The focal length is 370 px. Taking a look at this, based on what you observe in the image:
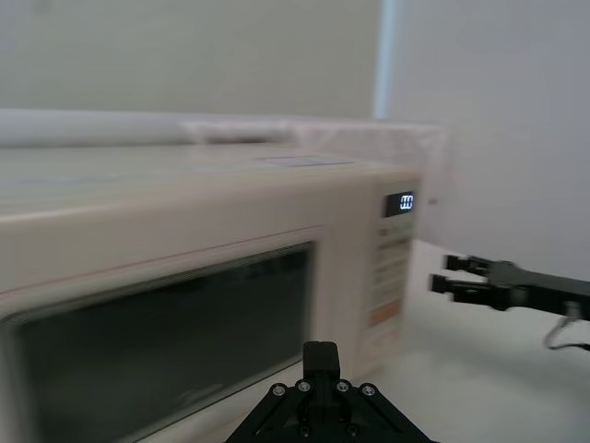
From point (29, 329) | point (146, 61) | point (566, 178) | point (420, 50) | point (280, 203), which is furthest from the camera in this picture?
point (420, 50)

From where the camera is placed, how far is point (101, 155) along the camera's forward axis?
0.373 metres

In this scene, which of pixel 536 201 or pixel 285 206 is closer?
pixel 285 206

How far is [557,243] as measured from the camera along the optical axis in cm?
80.7

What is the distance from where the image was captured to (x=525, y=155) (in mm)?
819

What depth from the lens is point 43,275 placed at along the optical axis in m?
0.192

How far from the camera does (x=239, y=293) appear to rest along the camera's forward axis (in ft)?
0.935

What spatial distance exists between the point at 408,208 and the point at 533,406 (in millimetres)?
265

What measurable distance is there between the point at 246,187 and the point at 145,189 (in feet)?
0.236

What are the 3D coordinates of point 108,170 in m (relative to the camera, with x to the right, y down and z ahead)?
(-0.151, -0.041, 0.290)

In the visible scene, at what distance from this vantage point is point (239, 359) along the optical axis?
0.303 metres

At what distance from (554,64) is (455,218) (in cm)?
39.5

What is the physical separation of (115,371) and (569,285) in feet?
1.315

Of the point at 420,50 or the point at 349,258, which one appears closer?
the point at 349,258

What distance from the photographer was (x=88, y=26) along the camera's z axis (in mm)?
508

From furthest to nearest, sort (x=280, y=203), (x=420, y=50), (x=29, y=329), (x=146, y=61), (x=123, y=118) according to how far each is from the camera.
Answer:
(x=420, y=50) → (x=146, y=61) → (x=123, y=118) → (x=280, y=203) → (x=29, y=329)

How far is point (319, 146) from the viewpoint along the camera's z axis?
69.3cm

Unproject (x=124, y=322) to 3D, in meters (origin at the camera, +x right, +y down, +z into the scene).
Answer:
(-0.111, 0.065, 0.232)

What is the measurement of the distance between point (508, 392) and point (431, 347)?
0.101 metres

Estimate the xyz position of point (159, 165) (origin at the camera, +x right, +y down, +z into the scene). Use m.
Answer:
(-0.122, -0.049, 0.323)

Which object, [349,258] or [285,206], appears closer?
[285,206]

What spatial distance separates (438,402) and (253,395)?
8.38 inches

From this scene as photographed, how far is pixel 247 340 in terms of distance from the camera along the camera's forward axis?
304 millimetres
